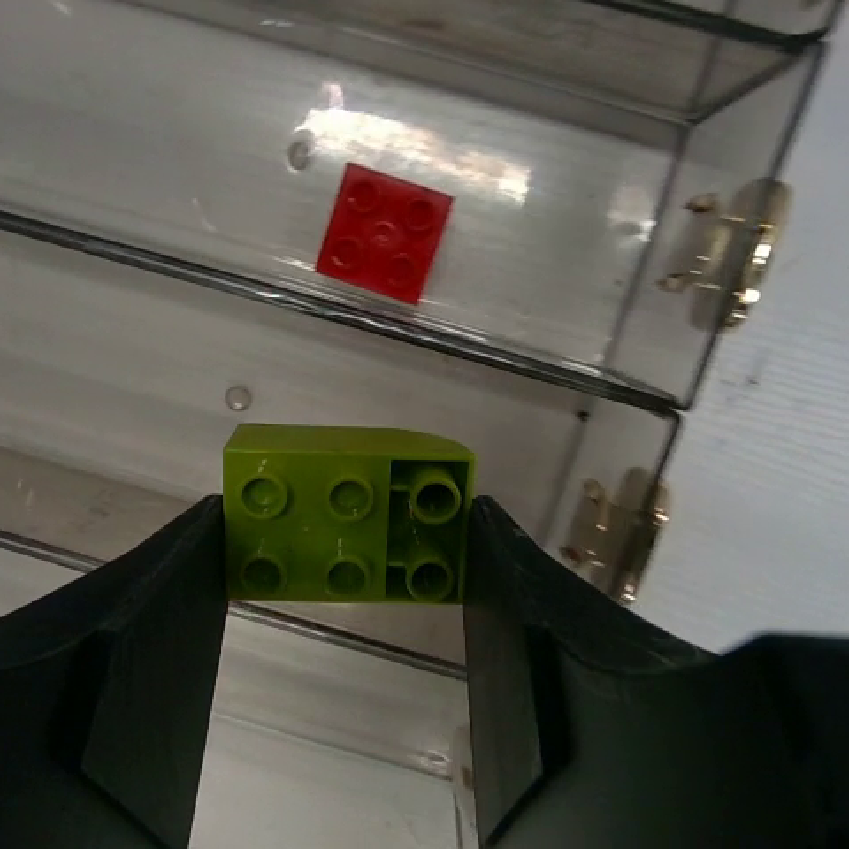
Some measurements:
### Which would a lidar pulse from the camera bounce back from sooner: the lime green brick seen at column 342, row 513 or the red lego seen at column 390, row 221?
the lime green brick

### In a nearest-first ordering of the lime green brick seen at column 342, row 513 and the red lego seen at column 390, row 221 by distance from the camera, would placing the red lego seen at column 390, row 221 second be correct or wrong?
correct

